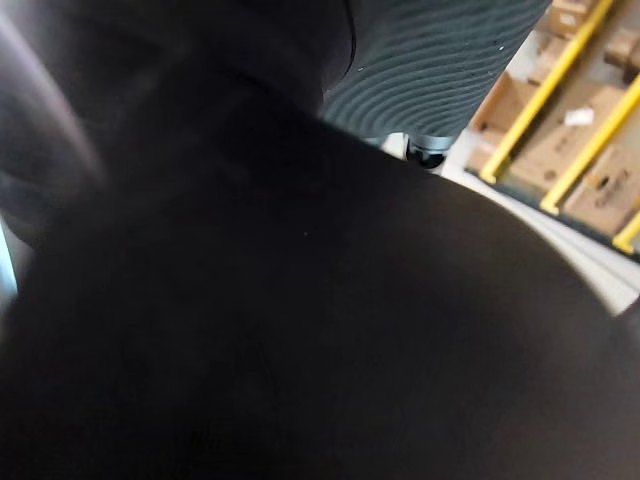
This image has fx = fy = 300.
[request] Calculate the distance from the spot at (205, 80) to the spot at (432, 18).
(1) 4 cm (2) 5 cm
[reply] (2)
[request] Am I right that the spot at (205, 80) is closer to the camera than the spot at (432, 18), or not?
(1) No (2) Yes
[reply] (2)
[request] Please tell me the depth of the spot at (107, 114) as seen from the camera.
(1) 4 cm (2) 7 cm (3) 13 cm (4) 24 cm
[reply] (1)
